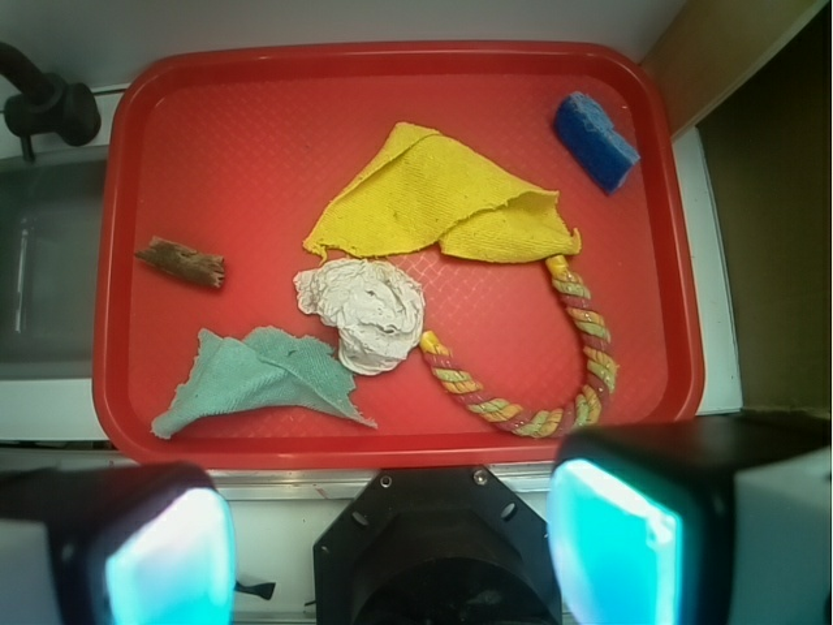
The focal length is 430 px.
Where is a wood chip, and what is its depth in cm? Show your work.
Location: (184, 263)
Edges: (176, 277), (186, 246)
Apparent span = √((186 - 176)² + (277 - 246)²) = 33 px
Actual span ≈ 2.2 cm
Distance = focal length · actual span / apparent span = 430 · 2.2 / 33 = 28.7 cm
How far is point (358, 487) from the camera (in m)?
0.278
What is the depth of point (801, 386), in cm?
24.4
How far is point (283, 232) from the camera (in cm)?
29.6
